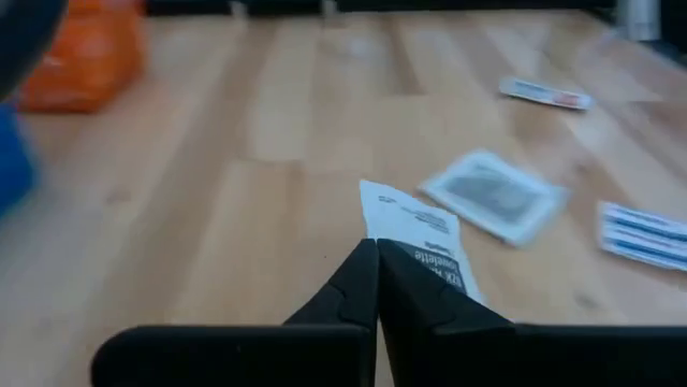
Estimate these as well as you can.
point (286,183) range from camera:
201 millimetres
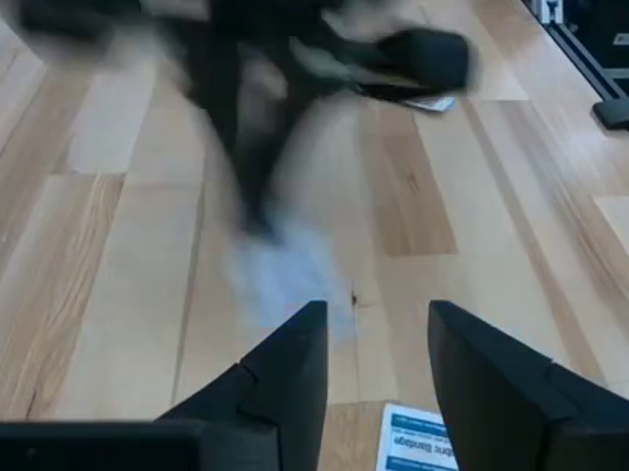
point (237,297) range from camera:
236 millimetres
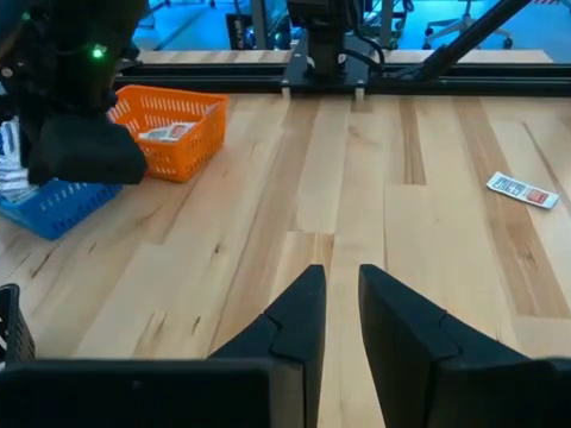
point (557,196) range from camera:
367 millimetres
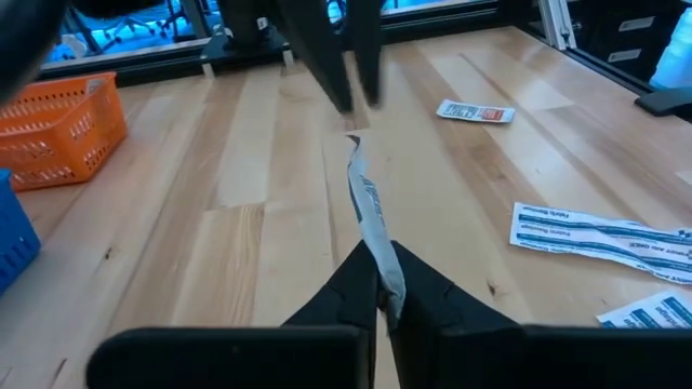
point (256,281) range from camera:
202 millimetres
